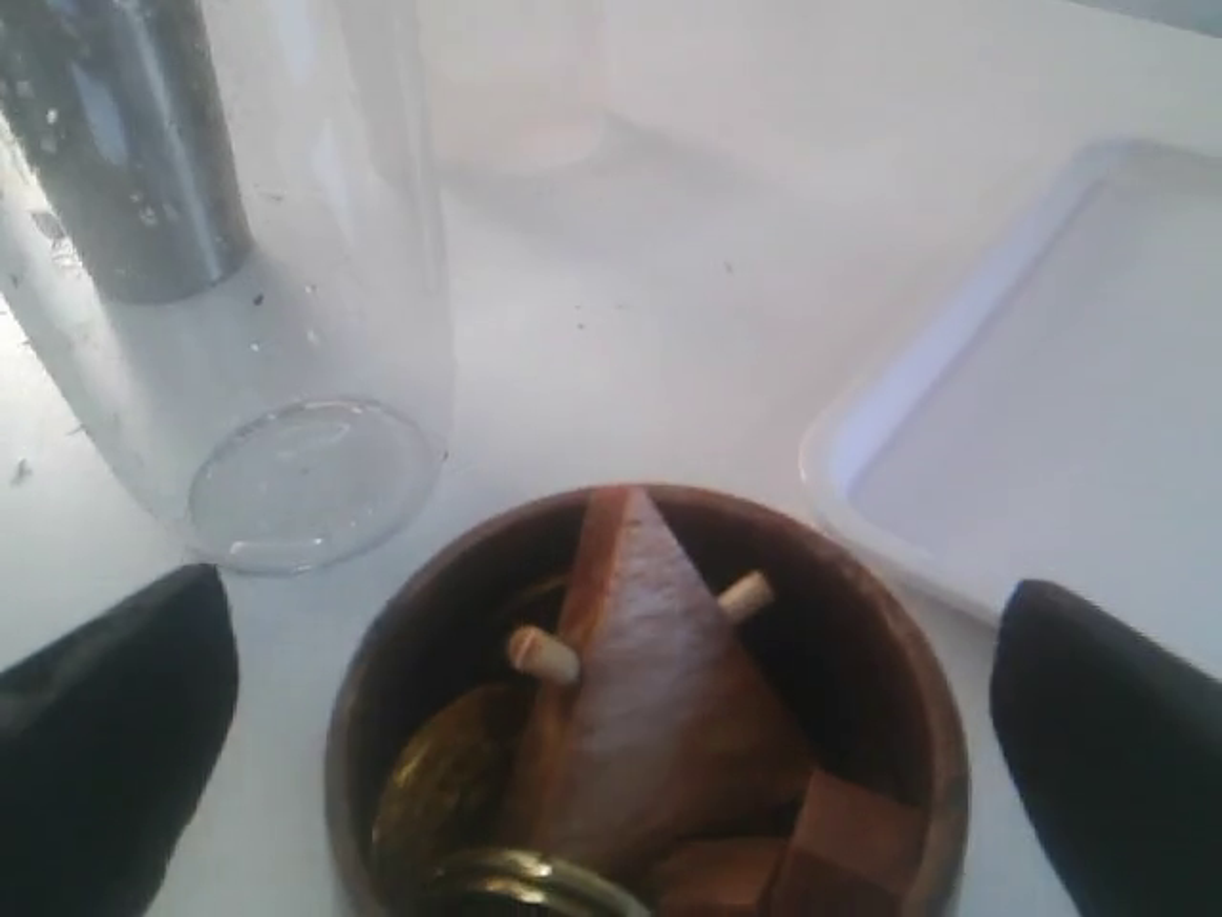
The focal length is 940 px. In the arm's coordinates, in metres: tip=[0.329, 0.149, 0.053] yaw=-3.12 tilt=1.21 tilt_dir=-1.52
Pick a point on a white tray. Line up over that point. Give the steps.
White tray: at (1037, 438)
Where the gripper would land: (633, 856)
Offset right in the picture ≈ 0.096 m
Offset up in the picture ≈ 0.094 m
Picture right, in the arm's axes = (cos(yaw), sin(yaw)) = (cos(-3.12), sin(-3.12)) = (-1.000, -0.022)
Picture up, in the arm's axes = (-sin(yaw), cos(yaw)) = (0.022, -1.000)
Move = offset right · picture right + offset up · picture up = 0.096 · (-1.000, -0.022) + 0.094 · (0.022, -1.000) = (-0.094, -0.096) m
Target = tip + move = (0.329, 0.149) + (-0.094, -0.096) = (0.235, 0.053) m
Length of the move = √((-0.094)² + (-0.096)²) = 0.134 m
Lined up already (within 0.02 m)? 0.134 ≥ 0.02, so no
